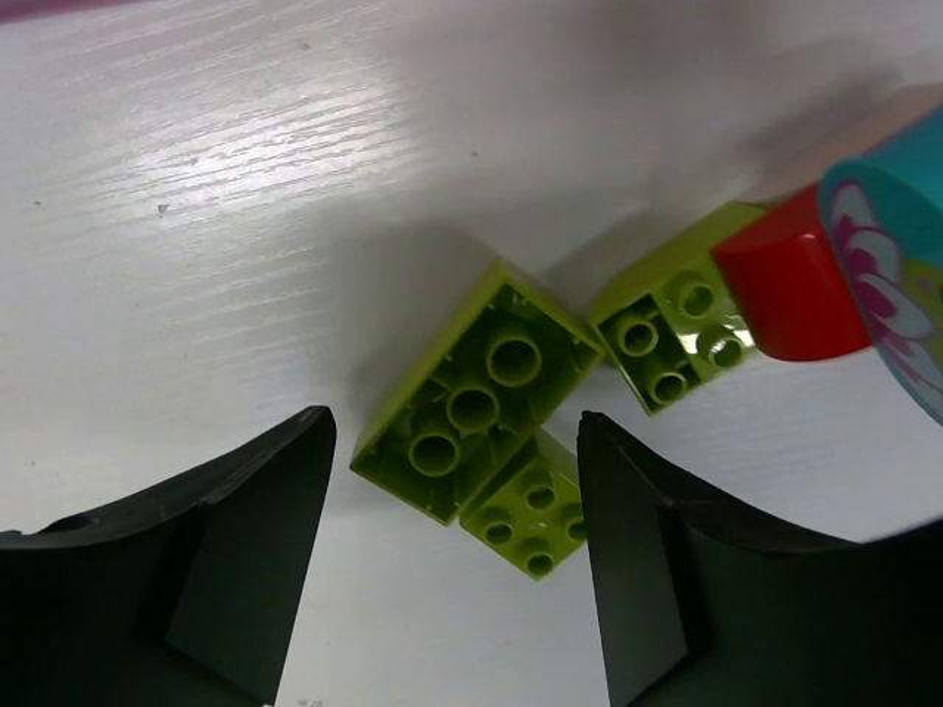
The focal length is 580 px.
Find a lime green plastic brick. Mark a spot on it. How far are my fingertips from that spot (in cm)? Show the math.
Where the fingertips would meet: pixel (448, 423), depth ≈ 14.9 cm
Lime green plastic brick: pixel (512, 354), depth ≈ 14.2 cm
Ahead = object depth - fingertip depth = 14.2 - 14.9 = -0.7 cm
Right of the fingertips ≈ 1.6 cm
Down from the fingertips ≈ -1.8 cm
Distance = √(ahead² + right² + down²) = √((-0.7)² + 1.6² + (-1.8)²) = 2.5 cm
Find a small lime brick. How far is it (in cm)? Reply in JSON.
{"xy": [525, 514], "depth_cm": 15.8}
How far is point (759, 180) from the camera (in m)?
0.145
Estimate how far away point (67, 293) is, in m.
0.151
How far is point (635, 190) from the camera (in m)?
0.145
